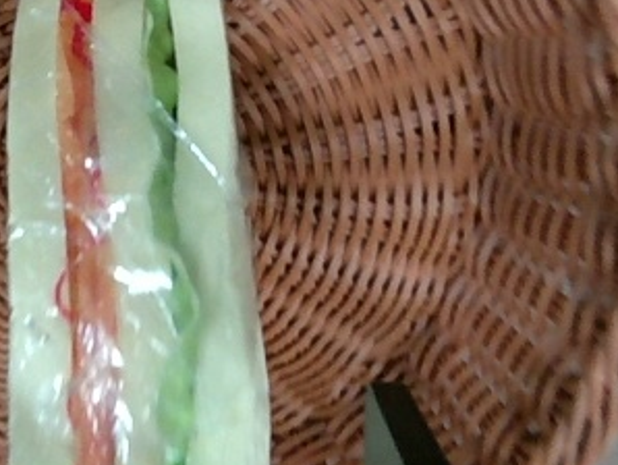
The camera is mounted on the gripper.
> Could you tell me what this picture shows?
A sandwich in clear plastic wrap, with red and green layers between pale bread, lies in a brown woven basket, and a dark piece that looks like part of a gripper pokes in at the bottom.
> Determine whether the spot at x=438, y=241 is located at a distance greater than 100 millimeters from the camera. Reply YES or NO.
YES
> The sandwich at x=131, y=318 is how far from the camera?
160 millimeters
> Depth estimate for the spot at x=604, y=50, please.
170 millimeters
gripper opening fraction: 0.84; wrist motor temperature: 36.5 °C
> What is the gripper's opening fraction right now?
0.84
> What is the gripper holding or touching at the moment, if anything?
Nothing that can be seen.
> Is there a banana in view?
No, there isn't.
